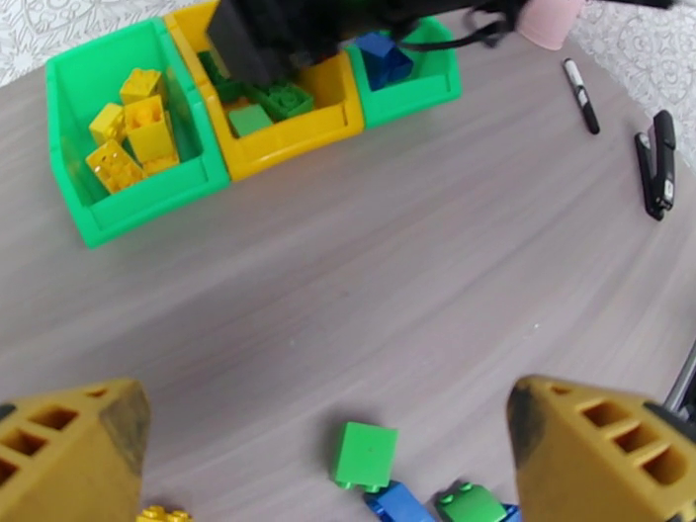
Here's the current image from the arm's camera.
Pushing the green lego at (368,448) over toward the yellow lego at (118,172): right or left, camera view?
Left
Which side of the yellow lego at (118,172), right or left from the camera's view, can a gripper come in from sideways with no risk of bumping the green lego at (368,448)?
Left
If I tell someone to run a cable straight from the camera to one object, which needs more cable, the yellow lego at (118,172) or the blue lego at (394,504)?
The yellow lego
